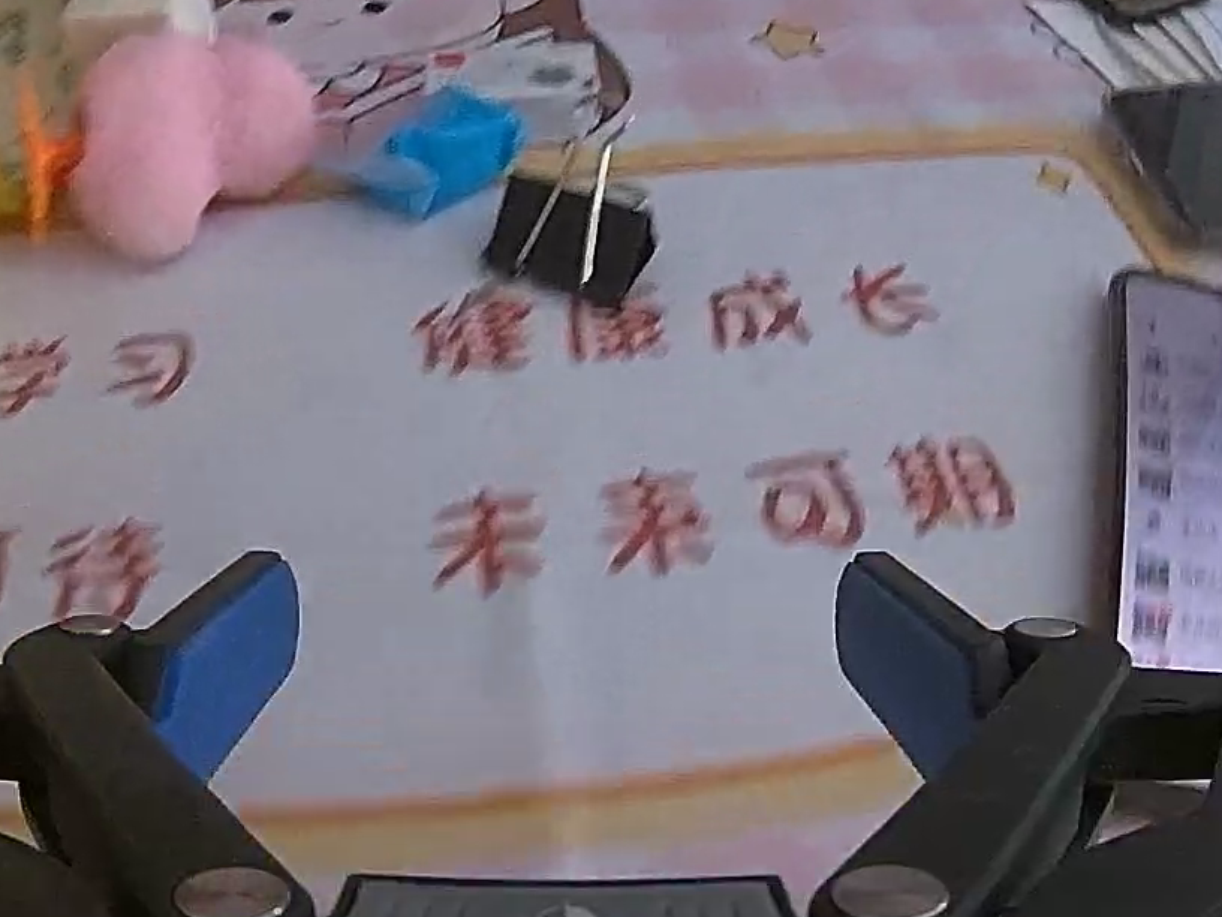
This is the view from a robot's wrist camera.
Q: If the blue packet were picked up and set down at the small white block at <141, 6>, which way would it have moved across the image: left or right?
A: left
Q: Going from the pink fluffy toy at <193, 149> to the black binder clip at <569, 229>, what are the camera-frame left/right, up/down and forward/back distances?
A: right 10.3 cm; down 2.3 cm; forward 0.0 cm
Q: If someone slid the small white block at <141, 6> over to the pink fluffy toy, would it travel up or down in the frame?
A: down
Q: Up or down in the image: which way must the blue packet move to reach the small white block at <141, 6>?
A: up
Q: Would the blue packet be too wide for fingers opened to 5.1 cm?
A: no
